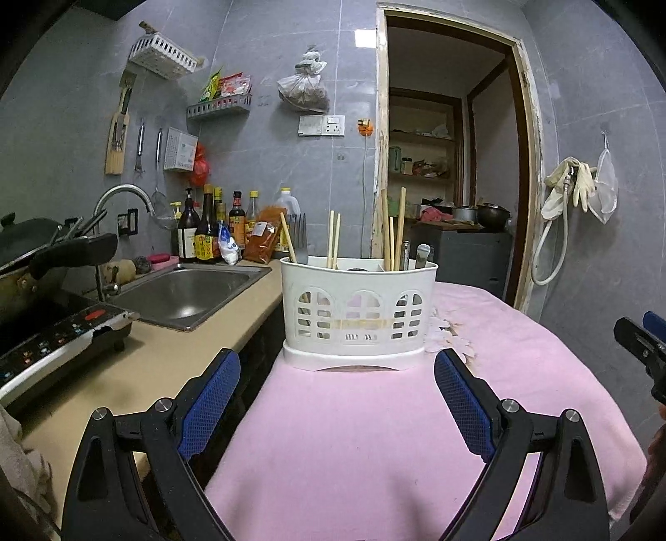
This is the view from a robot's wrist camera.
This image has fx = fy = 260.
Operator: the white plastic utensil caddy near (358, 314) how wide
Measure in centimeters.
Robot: roughly 17.6 cm
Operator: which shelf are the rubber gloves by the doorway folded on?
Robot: They're not on a shelf, they're hanging on the wall.
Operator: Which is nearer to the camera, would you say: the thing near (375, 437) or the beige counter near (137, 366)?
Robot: the thing near (375, 437)
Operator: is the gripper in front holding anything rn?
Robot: No, its jaws are open and empty.
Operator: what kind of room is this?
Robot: It's a kitchen with grey tiled walls.
